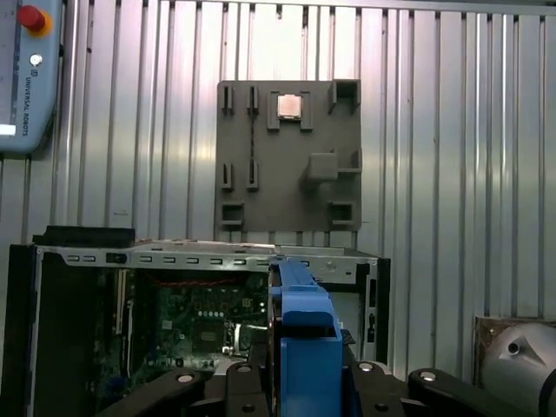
How far is the surface at (231,327) away from the surface at (329,380)?
37.8 cm.
i need the depth for the surface at (512,300)
49.8 cm.
distance from camera to the surface at (400,257)?
49.9 cm.
Please determine how far apart the surface at (498,293) and the surface at (470,159) are.
20.0 cm.
Determine whether the surface at (470,159) or the surface at (329,380) is closer to the camera.
The surface at (329,380).
Range to the surface at (247,44)?
51.1 cm.
Checking: how far is the surface at (231,327) from my camera right now?
47.4 cm.
